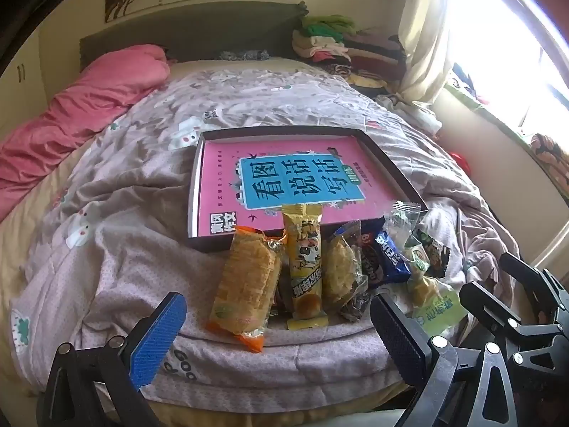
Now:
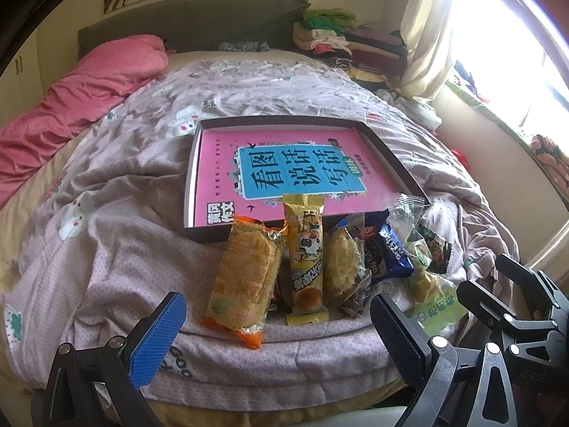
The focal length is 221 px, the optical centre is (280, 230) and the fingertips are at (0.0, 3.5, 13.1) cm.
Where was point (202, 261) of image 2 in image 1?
[206, 269]
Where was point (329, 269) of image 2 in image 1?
[328, 275]
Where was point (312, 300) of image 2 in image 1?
[311, 306]
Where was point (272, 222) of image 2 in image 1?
[272, 232]
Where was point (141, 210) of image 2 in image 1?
[147, 220]
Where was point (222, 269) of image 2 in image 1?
[225, 276]
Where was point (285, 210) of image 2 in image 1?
[284, 220]
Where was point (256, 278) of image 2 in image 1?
[257, 285]
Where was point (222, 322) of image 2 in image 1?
[225, 327]
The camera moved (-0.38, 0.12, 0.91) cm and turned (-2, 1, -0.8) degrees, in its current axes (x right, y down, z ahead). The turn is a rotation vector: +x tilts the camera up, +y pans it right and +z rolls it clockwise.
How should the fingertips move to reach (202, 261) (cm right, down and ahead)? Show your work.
In image 1: (206, 269)
Lens distortion: small
Without the rotation = (206, 269) rotated by (2, -1, 0.8) degrees = (202, 260)
Parallax in y = 260 − 261 = -1 px, too small to triangulate
Depth ≈ 18.9 cm
Right of the camera ≈ -7.0 cm
Down from the camera ≈ 2.7 cm
From the fingertips = (right, down, depth) − fingertips = (-7.0, 2.7, 18.9) − (0.0, 3.5, 13.1) = (-7.0, -0.8, 5.8) cm
Is that point where the fingertips would close? no
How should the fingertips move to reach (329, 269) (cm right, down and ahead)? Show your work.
In image 1: (328, 275)
Lens distortion: small
Without the rotation = (328, 275) rotated by (2, -1, 0.8) degrees = (323, 268)
Parallax in x = 323 − 329 = -6 px, too small to triangulate
Depth ≈ 18.4 cm
Right of the camera = (x − centre x) × depth / focal length = (329 − 280) × 18.4 / 221 = 4.1 cm
Down from the camera = (y − centre y) × depth / focal length = (269 − 230) × 18.4 / 221 = 3.2 cm
From the fingertips = (right, down, depth) − fingertips = (4.1, 3.2, 18.4) − (0.0, 3.5, 13.1) = (4.1, -0.3, 5.3) cm
Is that point where the fingertips would close? no
